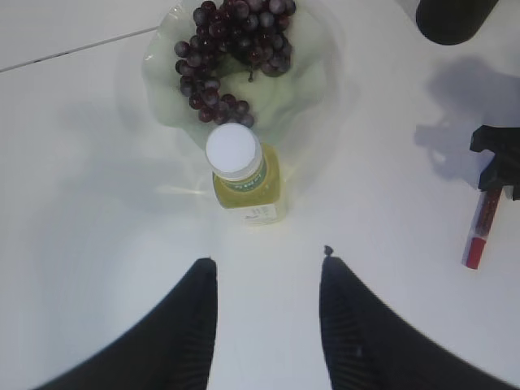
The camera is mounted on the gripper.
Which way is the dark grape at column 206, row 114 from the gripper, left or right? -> Left.
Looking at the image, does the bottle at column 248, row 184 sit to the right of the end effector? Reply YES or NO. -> NO.
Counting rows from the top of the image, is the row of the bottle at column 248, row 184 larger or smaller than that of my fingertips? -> Smaller.
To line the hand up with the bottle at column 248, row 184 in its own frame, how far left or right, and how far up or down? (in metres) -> 0.014 metres to the left and 0.044 metres down.
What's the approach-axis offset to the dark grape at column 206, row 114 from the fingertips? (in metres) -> Roughly 0.385 metres.
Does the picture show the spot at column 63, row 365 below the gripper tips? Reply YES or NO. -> YES.
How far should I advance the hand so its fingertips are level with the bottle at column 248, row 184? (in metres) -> Roughly 0.196 metres.
